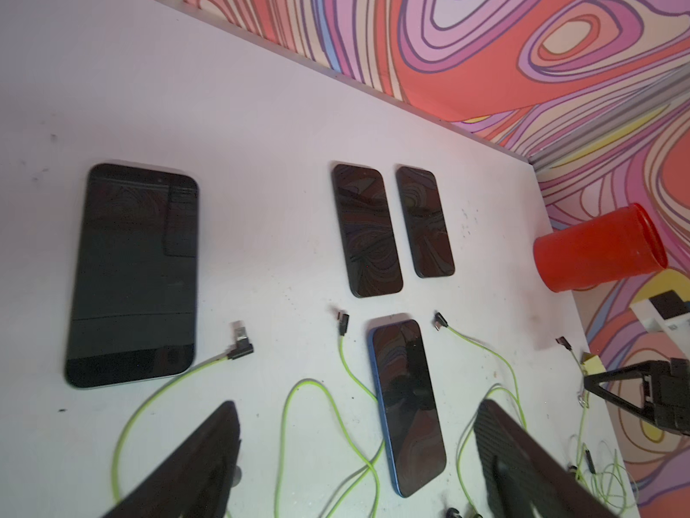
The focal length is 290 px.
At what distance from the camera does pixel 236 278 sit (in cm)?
25.3

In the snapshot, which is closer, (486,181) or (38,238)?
(38,238)

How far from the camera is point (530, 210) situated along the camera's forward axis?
0.576 m

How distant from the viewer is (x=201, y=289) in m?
0.237

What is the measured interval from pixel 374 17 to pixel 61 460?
48.6cm

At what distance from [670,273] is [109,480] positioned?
796 mm

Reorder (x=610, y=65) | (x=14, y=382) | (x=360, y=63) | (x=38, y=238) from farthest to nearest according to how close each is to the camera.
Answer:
(x=610, y=65)
(x=360, y=63)
(x=38, y=238)
(x=14, y=382)

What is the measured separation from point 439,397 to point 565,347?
12.84 inches

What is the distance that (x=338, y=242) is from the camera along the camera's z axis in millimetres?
318

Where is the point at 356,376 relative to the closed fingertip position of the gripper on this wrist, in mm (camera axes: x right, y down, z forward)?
(9, 60, 191)

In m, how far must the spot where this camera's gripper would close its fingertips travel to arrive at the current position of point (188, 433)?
0.173

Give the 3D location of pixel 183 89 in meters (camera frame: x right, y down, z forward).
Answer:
(-0.151, -0.149, 0.275)

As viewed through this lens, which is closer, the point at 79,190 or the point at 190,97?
the point at 79,190

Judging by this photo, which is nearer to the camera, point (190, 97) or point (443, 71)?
point (190, 97)

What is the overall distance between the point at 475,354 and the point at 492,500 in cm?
33.1

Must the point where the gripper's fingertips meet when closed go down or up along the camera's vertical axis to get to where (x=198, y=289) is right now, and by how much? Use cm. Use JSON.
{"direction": "up", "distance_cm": 2.6}

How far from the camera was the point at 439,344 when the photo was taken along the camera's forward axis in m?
0.354

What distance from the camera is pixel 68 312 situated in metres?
0.195

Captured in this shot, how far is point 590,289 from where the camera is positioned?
0.597 meters

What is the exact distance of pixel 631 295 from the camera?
538 millimetres

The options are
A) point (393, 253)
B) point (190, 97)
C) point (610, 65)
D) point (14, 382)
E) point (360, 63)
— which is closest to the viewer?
point (14, 382)

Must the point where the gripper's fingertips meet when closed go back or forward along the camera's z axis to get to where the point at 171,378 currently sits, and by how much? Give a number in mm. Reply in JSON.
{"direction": "forward", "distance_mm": 116}

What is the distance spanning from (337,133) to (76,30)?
24.3 centimetres

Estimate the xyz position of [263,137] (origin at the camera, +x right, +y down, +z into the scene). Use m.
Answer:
(-0.085, -0.120, 0.305)

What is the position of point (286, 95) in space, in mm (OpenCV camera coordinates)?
(-67, -178, 336)

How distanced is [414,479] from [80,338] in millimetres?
294

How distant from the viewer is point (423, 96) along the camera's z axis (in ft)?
1.588
